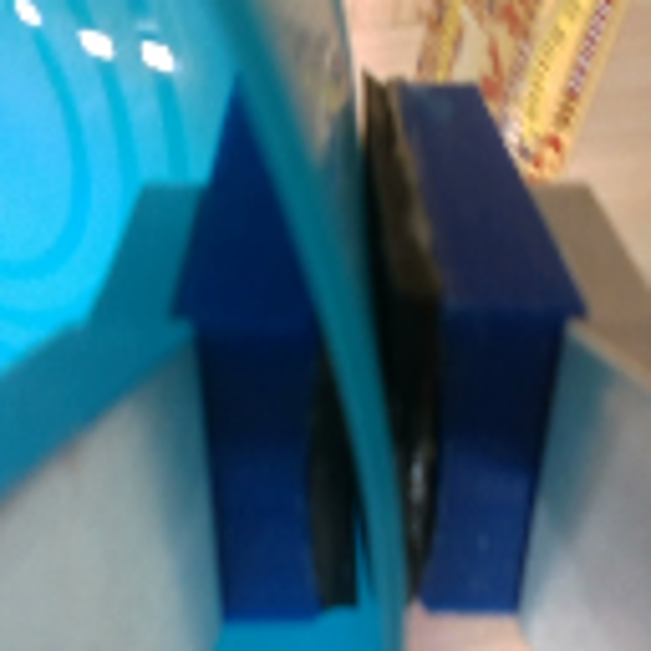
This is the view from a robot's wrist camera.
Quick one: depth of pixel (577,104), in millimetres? 268
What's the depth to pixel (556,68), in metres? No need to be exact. 0.26
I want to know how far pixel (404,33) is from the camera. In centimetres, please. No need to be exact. 38
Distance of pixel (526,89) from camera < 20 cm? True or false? False
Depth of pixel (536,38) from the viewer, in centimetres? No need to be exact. 26
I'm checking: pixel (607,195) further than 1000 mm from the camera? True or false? False
